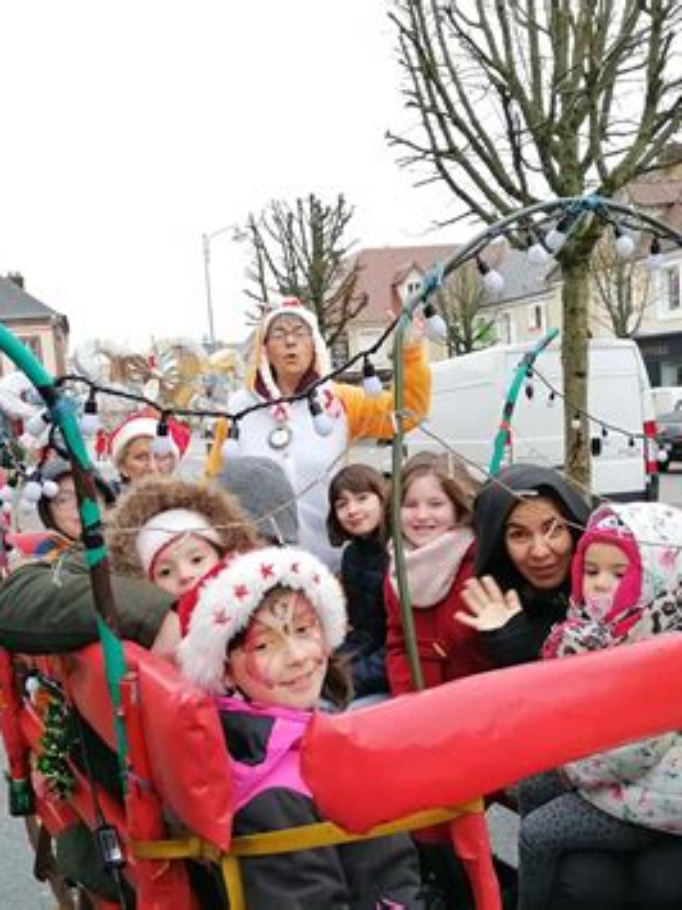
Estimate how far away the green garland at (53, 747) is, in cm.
268.4
